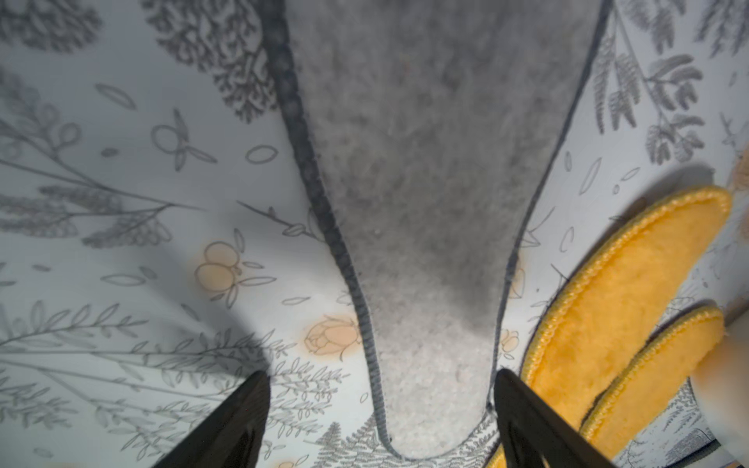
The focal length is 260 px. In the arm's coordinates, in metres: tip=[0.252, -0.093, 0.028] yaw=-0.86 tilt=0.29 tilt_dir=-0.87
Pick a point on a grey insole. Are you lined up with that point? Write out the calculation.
Grey insole: at (425, 202)
Going straight down, the gripper lands at: (371, 359)
Gap right in the picture: about 0.015 m
Gap up in the picture: about 0.061 m
Picture right, in the arm's axes = (cos(yaw), sin(yaw)) = (cos(-0.86), sin(-0.86)) = (0.652, -0.758)
Picture up, in the arm's axes = (-sin(yaw), cos(yaw)) = (0.758, 0.652)
Move = gap right * picture right + gap up * picture up = 0.015 * (0.652, -0.758) + 0.061 * (0.758, 0.652) = (0.056, 0.028) m
New position = tip + move = (0.252, -0.093) + (0.056, 0.028) = (0.308, -0.065) m
Length of the move = sqrt(0.056^2 + 0.028^2) = 0.063 m
Lined up (within 0.02 m)? 0.063 >= 0.02, so no
